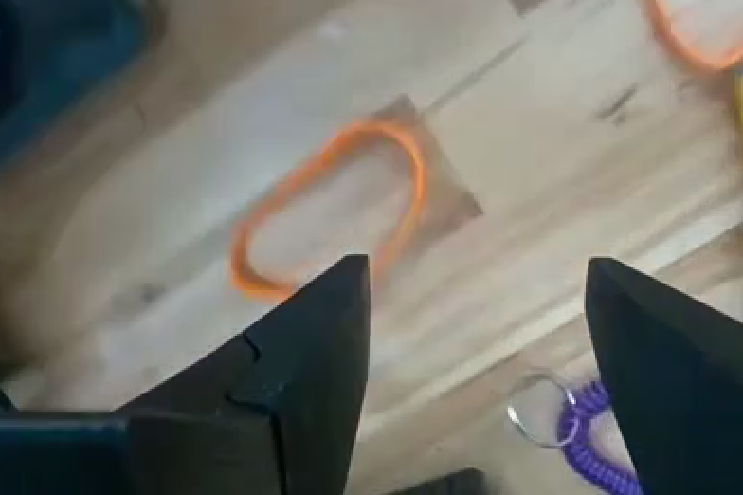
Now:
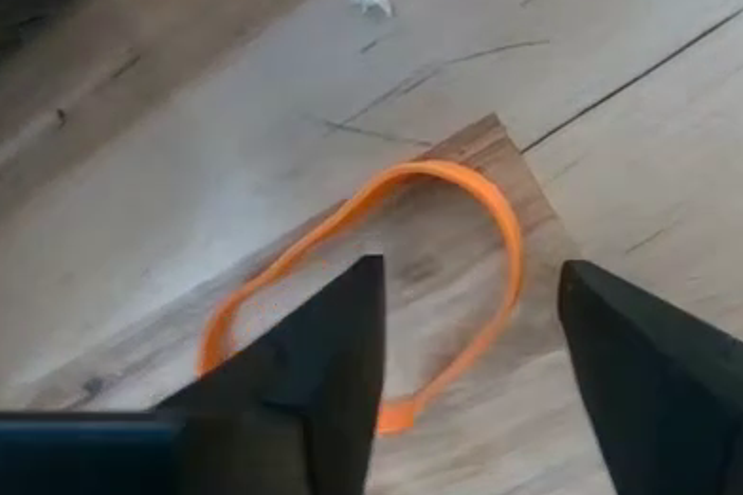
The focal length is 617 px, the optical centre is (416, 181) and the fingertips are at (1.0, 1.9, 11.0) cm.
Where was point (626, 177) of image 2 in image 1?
[479, 127]
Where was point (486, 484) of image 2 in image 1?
[411, 334]
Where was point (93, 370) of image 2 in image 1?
[150, 283]
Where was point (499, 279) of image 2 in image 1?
[413, 194]
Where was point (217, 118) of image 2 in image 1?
[242, 107]
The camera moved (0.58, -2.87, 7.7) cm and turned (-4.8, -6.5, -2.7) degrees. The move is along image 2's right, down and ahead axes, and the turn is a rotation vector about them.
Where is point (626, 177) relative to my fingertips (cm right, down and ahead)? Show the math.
In image 1: (479, 127)
Lens distortion: small
With the camera's turn undone = (479, 127) rotated by (4.8, 6.5, 2.7) degrees = (556, 78)
Disparity in y = 78 - 177 = -99 px
Pixels from centre = 78 - 181 = -103 px
Depth = (focal length × move down - pixels from centre × move ahead) / disparity = (617 × (-2.87) - (-103) × 7.7) / (-99) = (-1770.79 - (-793.1)) / (-99) = -977.69 / (-99) = 9.9 cm
Right of the camera = (x - centre x) × depth / focal length = (626 - 416) × 9.9 / 617 = 3.4 cm
Down from the camera = (y - centre y) × depth / focal length = (177 - 181) × 9.9 / 617 = -0.1 cm
Offset = (right, down, depth) - fingertips = (3.4, -0.1, 9.9) - (1.0, 1.9, 11.0) = (2.4, -2.0, -1.1) cm
Would closing now pinch that exact spot? no
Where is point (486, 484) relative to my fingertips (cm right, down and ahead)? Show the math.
In image 1: (411, 334)
Lens distortion: small
With the camera's turn undone = (411, 334) rotated by (4.8, 6.5, 2.7) degrees = (475, 282)
Disparity in y = 282 - 484 = -202 px
Pixels from centre = 282 - 181 = 101 px
Depth = (focal length × move down - pixels from centre × move ahead) / disparity = (617 × (-2.87) - 101 × 7.7) / (-202) = (-1770.79 - 777.7) / (-202) = -2548.49 / (-202) = 12.6 cm
Right of the camera = (x - centre x) × depth / focal length = (486 - 416) × 12.6 / 617 = 1.4 cm
Down from the camera = (y - centre y) × depth / focal length = (484 - 181) × 12.6 / 617 = 6.2 cm
Offset = (right, down, depth) - fingertips = (1.4, 6.2, 12.6) - (1.0, 1.9, 11.0) = (0.4, 4.3, 1.6) cm
Would closing now pinch that exact spot? no
